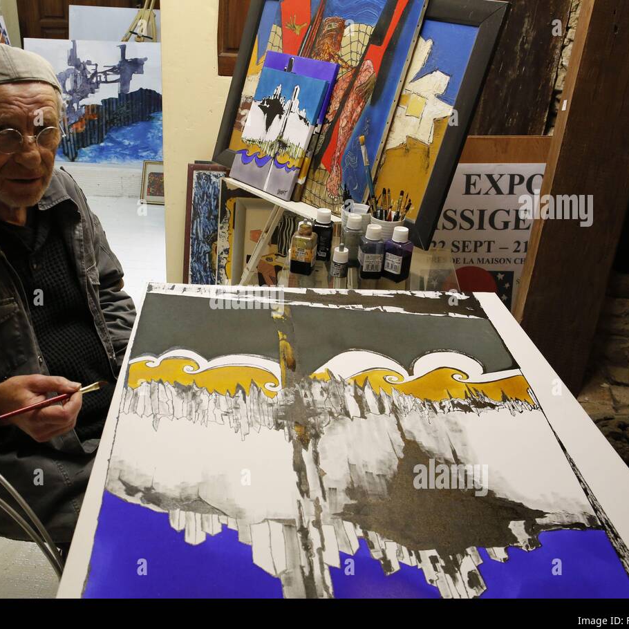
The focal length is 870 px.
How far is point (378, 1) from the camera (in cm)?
155.2
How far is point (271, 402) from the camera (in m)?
1.10
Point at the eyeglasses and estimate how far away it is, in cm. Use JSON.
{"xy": [19, 139], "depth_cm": 117.5}
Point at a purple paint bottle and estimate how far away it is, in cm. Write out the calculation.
Position in the image: (398, 256)
Endpoints: (394, 281), (401, 227)
Apparent span = sqrt((401 - 394)^2 + (281 - 227)^2) = 54 px
Real span: about 9.1 cm
Depth = focal length * real span / apparent span = 870 * 9.1 / 54 = 146.6 cm
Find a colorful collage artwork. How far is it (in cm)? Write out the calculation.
Position in the image: (339, 455)
Endpoints: (106, 428), (591, 491)
Apparent span = sqrt((591 - 106)^2 + (491 - 428)^2) = 489 px
Real span: about 56.5 cm
Depth = focal length * real span / apparent span = 870 * 56.5 / 489 = 100.5 cm
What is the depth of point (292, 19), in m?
1.76
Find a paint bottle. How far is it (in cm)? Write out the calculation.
Position in the image: (371, 254)
Endpoints: (369, 278), (373, 223)
Apparent span = sqrt((373 - 369)^2 + (278 - 223)^2) = 55 px
Real span: about 9.2 cm
Depth = focal length * real span / apparent span = 870 * 9.2 / 55 = 145.5 cm
